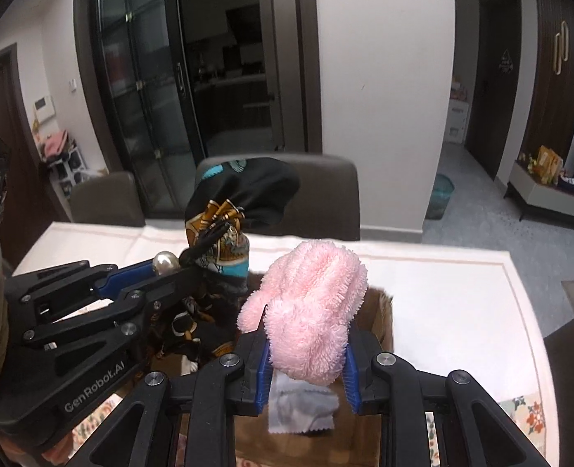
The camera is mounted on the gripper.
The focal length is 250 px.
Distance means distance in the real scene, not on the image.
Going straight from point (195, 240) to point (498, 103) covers 298.9 centimetres.
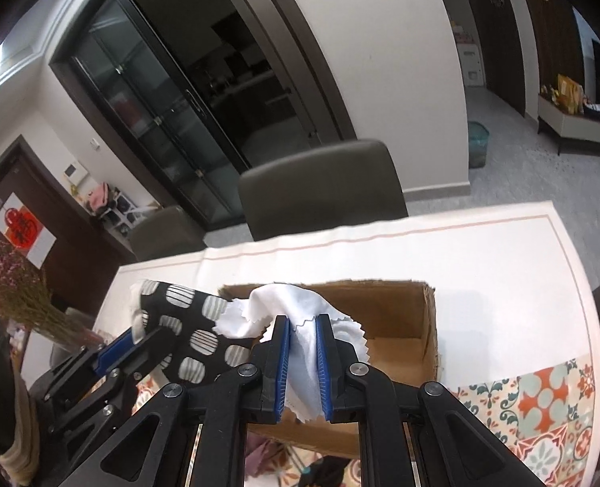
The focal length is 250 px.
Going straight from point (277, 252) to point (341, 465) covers 40.4 centimetres.
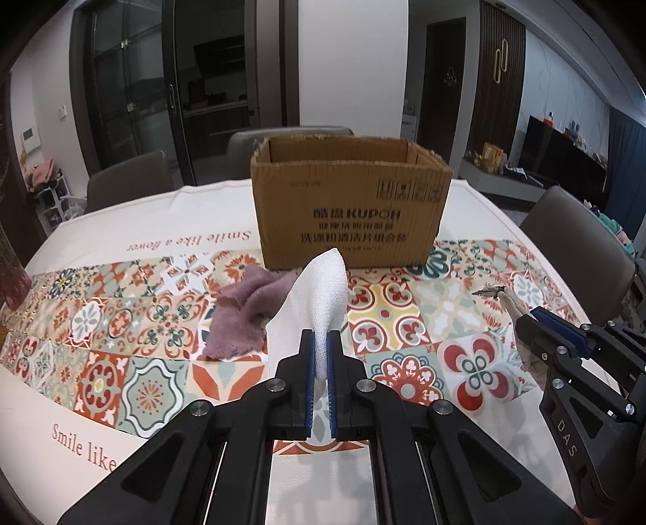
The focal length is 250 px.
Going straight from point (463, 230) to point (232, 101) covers 331.7 centimetres.
